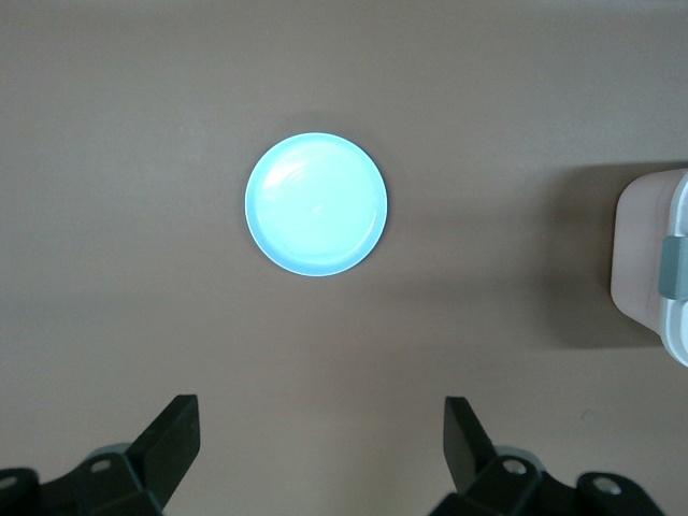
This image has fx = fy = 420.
(1) How much up-down offset separates the round blue plate at pixel (316, 194) from the TCP's approach line in the tool frame? I need it in metres. Roughly is fine.
Solution: Up: 0.12 metres
(2) Along the gripper's pointing direction, would the round blue plate at pixel (316, 194) lie beyond a 0.98 metres advance?
Solution: No
(3) Could you work out how far sideways the hand needs to shift to line up with the round blue plate at pixel (316, 194)? I need it in metres. Roughly is fine.
Solution: Left: 0.03 metres
